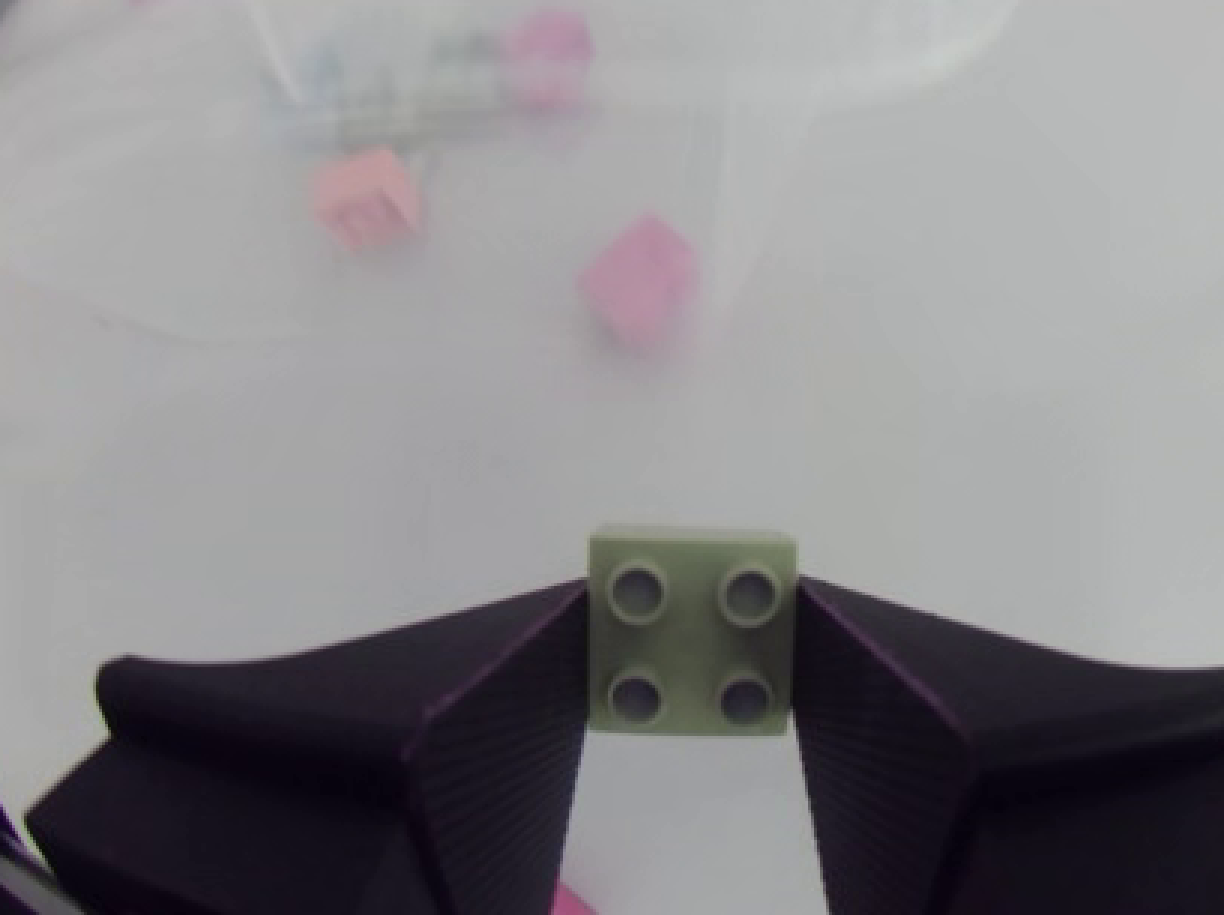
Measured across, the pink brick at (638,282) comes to 32 mm.
